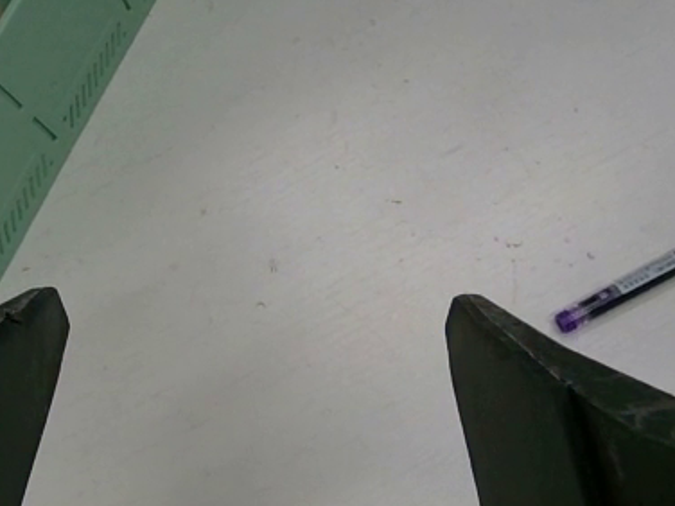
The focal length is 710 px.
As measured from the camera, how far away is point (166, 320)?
33.2 cm

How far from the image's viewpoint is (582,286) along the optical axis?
32.3 centimetres

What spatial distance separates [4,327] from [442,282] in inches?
9.24

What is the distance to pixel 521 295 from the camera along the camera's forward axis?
324 millimetres

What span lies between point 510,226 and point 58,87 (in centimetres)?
22.3

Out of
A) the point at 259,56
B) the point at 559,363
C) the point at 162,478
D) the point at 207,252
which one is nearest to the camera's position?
the point at 559,363

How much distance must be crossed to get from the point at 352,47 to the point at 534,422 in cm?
29.0

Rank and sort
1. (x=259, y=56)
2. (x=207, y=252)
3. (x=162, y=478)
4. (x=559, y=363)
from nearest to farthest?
(x=559, y=363) < (x=162, y=478) < (x=207, y=252) < (x=259, y=56)

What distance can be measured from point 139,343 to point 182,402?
35 millimetres

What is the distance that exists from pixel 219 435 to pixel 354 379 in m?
0.07

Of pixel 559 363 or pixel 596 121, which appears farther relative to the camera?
pixel 596 121

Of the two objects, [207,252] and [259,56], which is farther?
[259,56]

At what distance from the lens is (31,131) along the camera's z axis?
0.32 metres

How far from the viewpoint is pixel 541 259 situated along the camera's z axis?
0.33 m

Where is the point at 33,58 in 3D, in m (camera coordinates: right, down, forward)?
(-0.135, -0.087, 0.300)

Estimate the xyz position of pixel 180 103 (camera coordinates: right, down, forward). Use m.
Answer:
(-0.082, -0.078, 0.361)

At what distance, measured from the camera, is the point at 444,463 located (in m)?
0.31

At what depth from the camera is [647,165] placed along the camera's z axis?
0.34m

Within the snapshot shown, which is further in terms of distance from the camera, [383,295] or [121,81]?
[121,81]

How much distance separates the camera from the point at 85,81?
1.130 feet

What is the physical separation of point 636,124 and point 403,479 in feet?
0.64

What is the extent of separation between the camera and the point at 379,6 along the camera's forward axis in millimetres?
367

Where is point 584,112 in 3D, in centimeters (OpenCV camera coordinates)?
(11.7, -6.8, 34.4)
